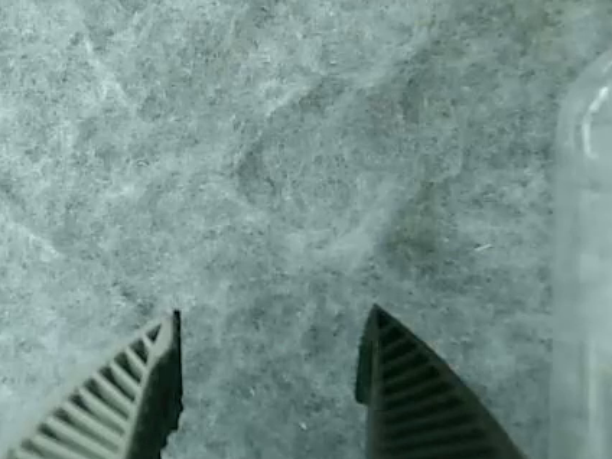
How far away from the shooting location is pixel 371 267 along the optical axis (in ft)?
0.488

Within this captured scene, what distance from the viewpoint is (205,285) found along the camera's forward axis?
14.9 cm

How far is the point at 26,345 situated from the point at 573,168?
13.1 cm

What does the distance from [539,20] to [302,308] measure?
0.292 feet

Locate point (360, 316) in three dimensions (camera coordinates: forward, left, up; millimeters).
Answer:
(146, -12, -20)

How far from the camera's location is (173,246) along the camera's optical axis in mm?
152

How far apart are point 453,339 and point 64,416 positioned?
83 mm

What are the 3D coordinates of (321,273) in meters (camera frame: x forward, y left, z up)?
(0.149, -0.003, -0.010)

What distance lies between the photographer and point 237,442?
14.0cm

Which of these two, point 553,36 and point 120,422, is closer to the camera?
point 120,422

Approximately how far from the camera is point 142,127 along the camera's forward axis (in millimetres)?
160

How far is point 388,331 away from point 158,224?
0.202 ft

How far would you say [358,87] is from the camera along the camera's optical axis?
0.160m

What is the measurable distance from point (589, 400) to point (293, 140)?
0.279 ft

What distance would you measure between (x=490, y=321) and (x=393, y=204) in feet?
0.109

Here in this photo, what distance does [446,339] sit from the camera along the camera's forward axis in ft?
0.473

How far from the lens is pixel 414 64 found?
161 millimetres

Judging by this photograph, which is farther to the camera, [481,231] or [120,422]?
[481,231]

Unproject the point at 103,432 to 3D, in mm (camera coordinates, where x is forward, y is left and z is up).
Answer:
(95, 30, -31)

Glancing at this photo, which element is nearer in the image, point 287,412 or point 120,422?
point 120,422

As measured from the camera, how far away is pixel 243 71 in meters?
0.162
